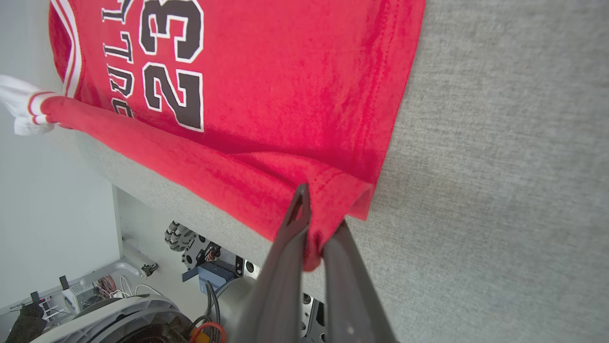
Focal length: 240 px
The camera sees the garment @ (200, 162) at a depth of 6.4 in.
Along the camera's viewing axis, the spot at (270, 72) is 5.5 in out.
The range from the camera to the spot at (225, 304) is 16.0 in.
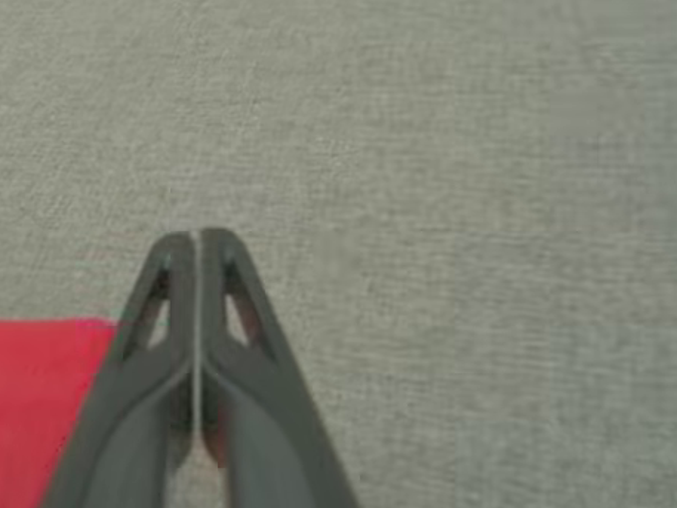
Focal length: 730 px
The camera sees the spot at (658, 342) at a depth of 7.2 in.
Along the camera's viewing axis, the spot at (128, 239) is 8.2 in out.
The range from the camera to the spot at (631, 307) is 7.4 in.
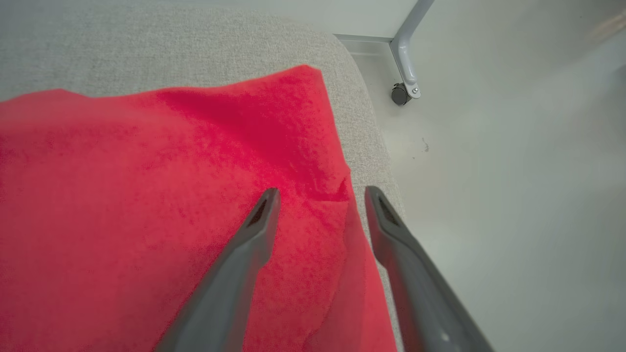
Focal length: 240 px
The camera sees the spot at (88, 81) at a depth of 6.3 in.
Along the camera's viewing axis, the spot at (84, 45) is 6.7 in out.
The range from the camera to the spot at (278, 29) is 9.7 in.
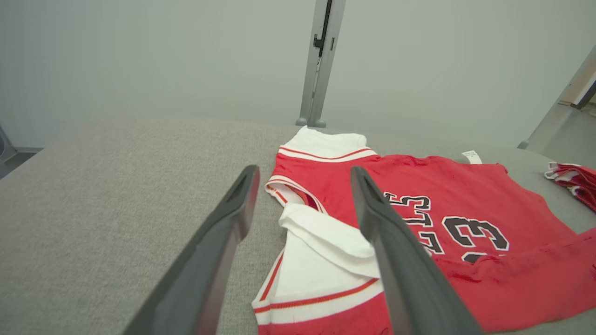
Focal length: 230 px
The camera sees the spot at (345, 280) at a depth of 7.7 in.
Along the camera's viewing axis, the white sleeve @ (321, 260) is 8.1 in out.
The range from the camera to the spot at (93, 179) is 10.7 in.
